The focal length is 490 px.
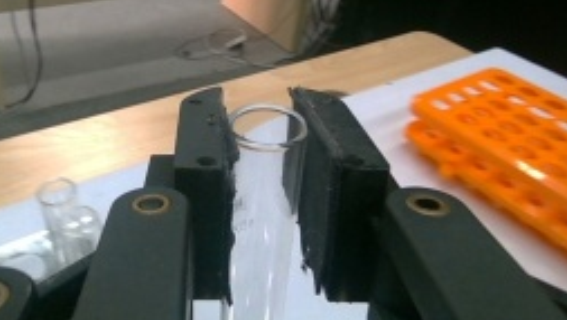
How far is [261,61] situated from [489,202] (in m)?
1.613

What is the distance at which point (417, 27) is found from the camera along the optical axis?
4.959 feet

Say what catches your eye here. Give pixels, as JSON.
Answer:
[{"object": "clear glass test tube", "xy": [256, 233]}]

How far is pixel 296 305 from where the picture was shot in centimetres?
29.6

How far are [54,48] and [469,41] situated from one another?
57.74 inches

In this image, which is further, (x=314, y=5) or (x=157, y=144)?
(x=314, y=5)

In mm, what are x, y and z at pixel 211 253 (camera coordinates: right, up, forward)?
(-13, -16, 84)

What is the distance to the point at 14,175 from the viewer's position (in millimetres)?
360

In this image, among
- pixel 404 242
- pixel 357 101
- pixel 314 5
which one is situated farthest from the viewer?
pixel 314 5

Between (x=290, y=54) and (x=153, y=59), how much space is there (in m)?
0.560

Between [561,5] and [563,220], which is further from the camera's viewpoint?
[561,5]

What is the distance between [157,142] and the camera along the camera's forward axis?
1.377 feet

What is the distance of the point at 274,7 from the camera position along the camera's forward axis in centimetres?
200.4

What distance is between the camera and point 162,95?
163.9 centimetres

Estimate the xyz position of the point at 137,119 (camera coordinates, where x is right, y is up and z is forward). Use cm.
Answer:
(-13.8, 3.8, 44.3)

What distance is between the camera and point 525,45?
4.099 feet

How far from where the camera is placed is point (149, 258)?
0.060 meters

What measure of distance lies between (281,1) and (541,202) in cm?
172.7
